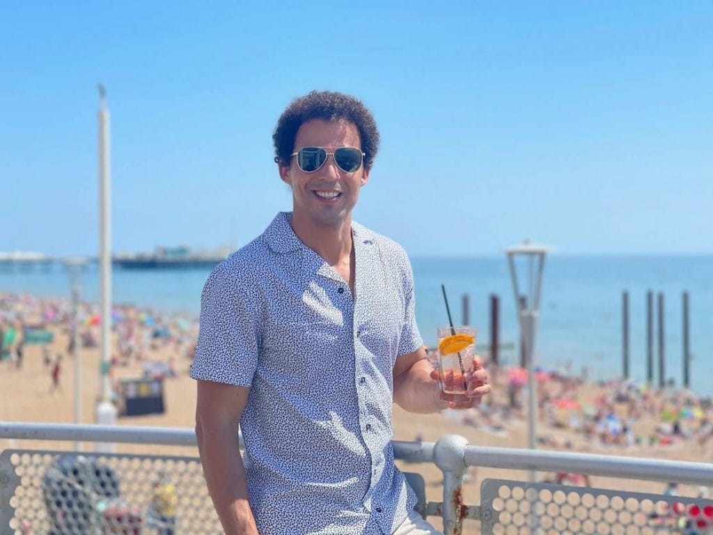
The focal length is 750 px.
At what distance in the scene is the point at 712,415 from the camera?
20328mm

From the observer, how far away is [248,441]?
177 centimetres

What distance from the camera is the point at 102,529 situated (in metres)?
2.82

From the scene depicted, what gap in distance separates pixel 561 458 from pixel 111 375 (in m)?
20.4

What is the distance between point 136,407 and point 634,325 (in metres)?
50.9

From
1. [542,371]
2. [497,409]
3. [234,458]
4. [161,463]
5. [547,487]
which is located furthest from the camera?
[542,371]

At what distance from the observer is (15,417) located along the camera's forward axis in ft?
50.8

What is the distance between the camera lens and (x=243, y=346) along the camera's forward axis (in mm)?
1671

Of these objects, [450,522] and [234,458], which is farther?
[450,522]

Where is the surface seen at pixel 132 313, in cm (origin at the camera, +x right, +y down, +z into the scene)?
(-1484, 307, 4959)

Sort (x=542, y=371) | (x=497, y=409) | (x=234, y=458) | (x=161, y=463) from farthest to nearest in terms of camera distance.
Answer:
1. (x=542, y=371)
2. (x=497, y=409)
3. (x=161, y=463)
4. (x=234, y=458)

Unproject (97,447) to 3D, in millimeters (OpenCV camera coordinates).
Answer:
(-3047, 2115, 8789)

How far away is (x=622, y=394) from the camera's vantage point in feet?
77.9

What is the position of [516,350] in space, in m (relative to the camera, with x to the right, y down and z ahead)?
(8.62, 4.49, 40.34)

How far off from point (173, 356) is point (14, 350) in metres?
6.16

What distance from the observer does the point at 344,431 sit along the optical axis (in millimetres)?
1735

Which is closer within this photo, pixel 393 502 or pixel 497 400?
pixel 393 502

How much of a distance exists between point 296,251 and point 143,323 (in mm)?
39645

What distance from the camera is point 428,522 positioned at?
2086 mm

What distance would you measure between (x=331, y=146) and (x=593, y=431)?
17190mm

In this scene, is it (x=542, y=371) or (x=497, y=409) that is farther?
(x=542, y=371)

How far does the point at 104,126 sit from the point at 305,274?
417 inches

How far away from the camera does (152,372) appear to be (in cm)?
2120
